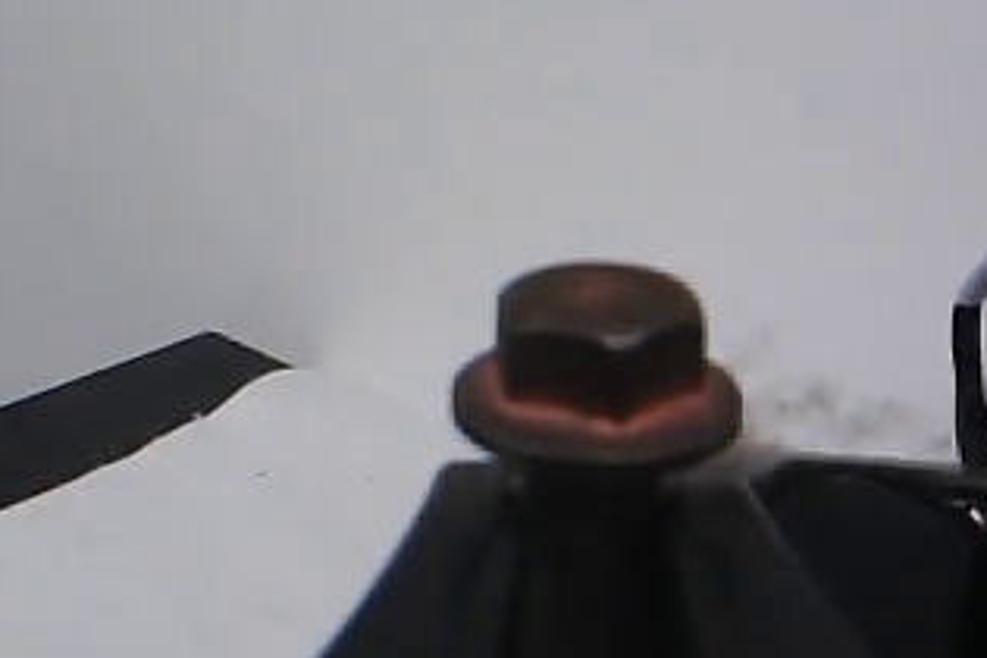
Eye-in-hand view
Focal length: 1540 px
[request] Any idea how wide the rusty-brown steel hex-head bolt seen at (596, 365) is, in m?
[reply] 0.019 m
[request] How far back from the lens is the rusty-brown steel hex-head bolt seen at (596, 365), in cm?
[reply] 10.5 cm
